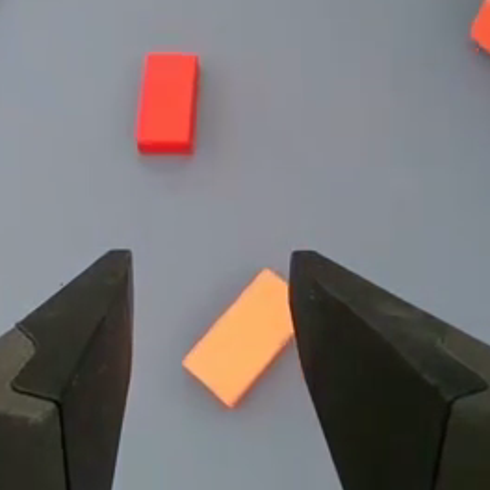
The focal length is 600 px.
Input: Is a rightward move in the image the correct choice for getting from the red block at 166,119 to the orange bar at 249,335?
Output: yes
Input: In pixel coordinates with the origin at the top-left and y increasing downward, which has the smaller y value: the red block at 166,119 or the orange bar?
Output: the red block
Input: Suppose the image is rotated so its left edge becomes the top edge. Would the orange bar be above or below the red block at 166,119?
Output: below
